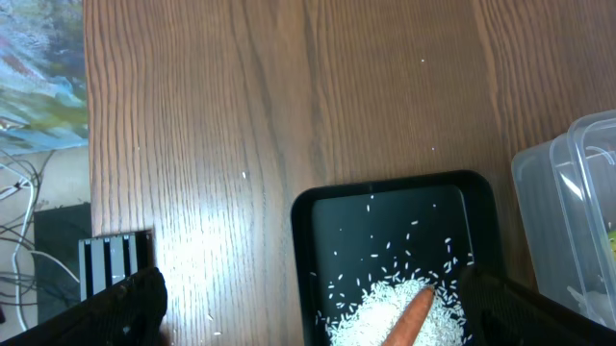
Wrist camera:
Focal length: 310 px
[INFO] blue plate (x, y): not in the image
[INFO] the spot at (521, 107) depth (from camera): 13.1 inches
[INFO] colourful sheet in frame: 1
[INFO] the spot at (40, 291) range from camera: 46.2 inches
